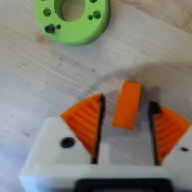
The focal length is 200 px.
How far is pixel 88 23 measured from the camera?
23.3 centimetres

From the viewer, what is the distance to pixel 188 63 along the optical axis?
231 mm

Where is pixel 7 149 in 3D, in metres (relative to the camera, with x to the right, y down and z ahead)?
(-0.120, 0.073, 0.290)

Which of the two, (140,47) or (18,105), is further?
(18,105)

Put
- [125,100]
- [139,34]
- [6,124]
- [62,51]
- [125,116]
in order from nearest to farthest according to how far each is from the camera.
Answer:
1. [125,116]
2. [125,100]
3. [139,34]
4. [62,51]
5. [6,124]

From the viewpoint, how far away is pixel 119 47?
24.6 cm

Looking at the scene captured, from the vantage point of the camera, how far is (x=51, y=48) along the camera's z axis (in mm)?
265

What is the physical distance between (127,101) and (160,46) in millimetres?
92

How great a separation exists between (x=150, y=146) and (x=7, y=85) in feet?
0.683

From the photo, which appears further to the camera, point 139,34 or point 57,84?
point 57,84

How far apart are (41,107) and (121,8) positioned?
0.544ft

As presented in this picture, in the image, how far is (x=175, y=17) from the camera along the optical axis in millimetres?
229

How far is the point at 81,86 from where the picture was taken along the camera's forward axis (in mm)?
261

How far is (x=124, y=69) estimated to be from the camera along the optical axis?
0.248 meters

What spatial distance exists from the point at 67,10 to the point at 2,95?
0.143 metres

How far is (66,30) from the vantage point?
0.238 m

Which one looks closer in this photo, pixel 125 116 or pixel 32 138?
pixel 125 116

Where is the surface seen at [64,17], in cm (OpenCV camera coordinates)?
(-4.0, -10.1, 25.8)

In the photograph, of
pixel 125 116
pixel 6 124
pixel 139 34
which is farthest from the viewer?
pixel 6 124

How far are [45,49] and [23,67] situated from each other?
0.039 metres

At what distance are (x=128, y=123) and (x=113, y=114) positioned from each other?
8.5cm

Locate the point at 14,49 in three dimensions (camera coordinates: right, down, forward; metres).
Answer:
(-0.106, -0.062, 0.275)

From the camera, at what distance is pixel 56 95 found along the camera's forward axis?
26.9 centimetres
